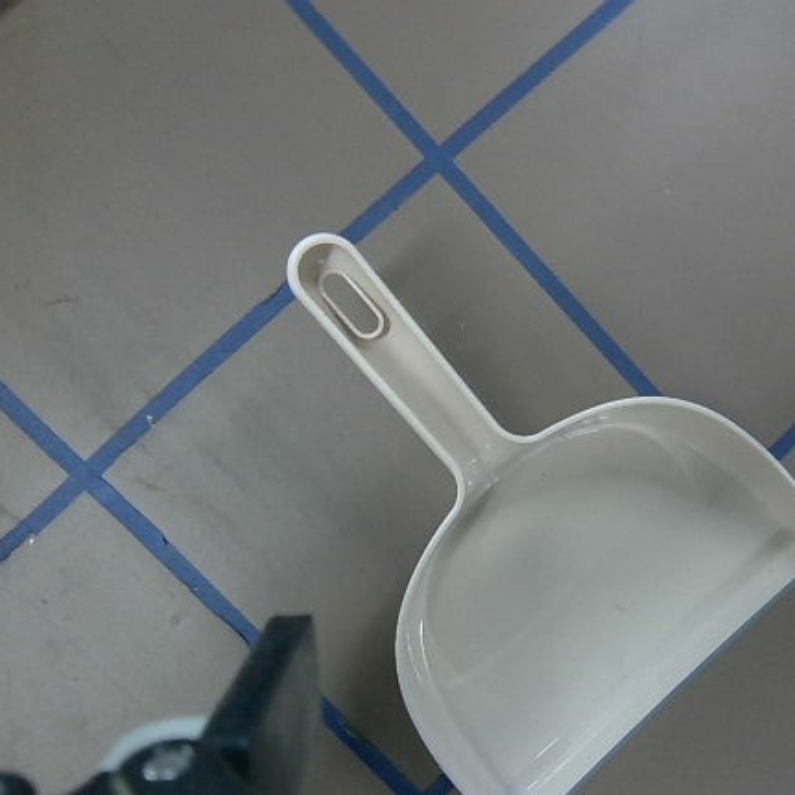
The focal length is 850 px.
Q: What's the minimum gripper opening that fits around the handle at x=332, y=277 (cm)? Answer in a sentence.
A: A gripper closing on the handle at x=332, y=277 needs an opening of about 3.7 cm.
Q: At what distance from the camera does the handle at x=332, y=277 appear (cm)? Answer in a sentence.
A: Seen from the camera, the handle at x=332, y=277 lies at a depth of 44.1 cm.
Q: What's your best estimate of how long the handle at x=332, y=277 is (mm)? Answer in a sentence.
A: The longest measurement of the handle at x=332, y=277 is around 151 mm.
